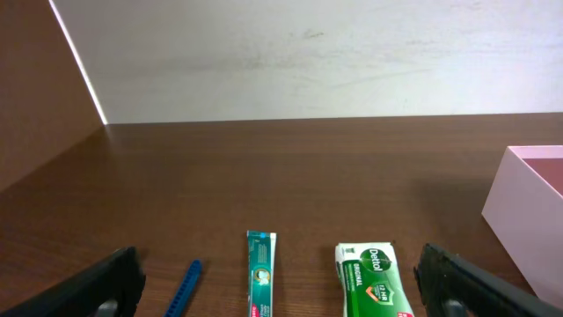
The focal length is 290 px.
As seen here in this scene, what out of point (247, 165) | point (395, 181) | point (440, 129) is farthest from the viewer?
point (440, 129)

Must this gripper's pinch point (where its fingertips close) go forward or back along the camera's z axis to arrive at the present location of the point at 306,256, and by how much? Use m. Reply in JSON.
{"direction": "forward", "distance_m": 0.214}

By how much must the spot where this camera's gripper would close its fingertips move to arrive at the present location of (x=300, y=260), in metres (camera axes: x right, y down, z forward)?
(0.020, 0.074, 0.210)

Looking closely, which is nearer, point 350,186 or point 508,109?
point 350,186

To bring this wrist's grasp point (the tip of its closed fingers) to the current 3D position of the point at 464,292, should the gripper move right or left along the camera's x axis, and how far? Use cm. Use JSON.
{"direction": "right", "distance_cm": 4.7}

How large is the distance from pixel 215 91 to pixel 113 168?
25.4 centimetres

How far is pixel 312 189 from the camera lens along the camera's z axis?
41.0 centimetres

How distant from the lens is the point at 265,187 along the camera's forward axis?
16.69 inches

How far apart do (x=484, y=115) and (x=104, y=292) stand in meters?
0.677

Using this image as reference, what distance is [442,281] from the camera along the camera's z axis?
81 mm

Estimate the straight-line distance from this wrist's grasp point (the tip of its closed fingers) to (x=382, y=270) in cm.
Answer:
19.1

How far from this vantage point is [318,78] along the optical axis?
0.581 metres

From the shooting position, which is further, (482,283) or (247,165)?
(247,165)

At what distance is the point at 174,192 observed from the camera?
43.2 centimetres

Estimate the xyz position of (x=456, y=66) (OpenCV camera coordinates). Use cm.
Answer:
(32.9, -17.5, 53.5)

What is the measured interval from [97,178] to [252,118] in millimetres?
320

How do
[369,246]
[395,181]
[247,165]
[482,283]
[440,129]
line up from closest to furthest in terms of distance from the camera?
[482,283], [369,246], [395,181], [247,165], [440,129]

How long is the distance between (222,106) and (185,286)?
17.06 inches

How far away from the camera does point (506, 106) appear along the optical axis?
559mm

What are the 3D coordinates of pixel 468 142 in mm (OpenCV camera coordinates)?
(318, -29, 485)

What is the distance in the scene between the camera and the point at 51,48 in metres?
0.568

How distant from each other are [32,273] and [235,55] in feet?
1.523

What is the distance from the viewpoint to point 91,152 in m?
0.574

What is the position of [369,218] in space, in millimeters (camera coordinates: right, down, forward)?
(106, 73, 350)

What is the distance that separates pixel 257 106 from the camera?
2.063 feet

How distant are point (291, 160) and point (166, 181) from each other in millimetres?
205

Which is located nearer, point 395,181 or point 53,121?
point 395,181
